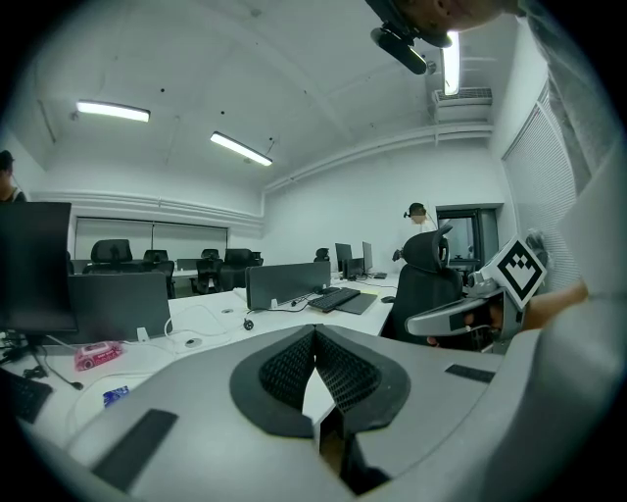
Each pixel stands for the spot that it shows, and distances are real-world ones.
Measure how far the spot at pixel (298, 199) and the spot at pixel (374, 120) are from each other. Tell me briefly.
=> ~2.33 m
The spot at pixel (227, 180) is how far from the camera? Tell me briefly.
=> Close to 3.09 m.
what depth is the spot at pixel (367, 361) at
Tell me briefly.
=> Somewhere near 0.05 m.
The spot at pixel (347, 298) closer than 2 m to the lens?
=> Yes.
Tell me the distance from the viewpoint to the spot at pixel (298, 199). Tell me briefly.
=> Roughly 3.46 m.
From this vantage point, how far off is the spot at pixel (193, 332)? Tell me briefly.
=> The spot at pixel (193, 332) sits about 0.47 m away.
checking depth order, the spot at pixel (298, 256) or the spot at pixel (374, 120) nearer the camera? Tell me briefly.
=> Going with the spot at pixel (374, 120).
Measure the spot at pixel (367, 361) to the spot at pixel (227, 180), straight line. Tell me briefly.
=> Around 4.08 m, point to point.
